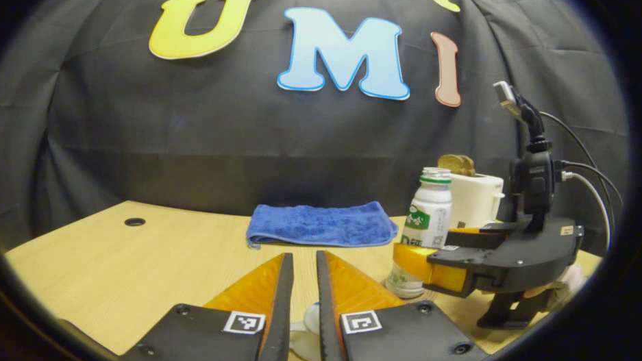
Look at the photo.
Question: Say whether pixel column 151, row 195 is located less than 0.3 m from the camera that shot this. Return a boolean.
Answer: False

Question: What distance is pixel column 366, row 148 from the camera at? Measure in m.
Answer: 0.605

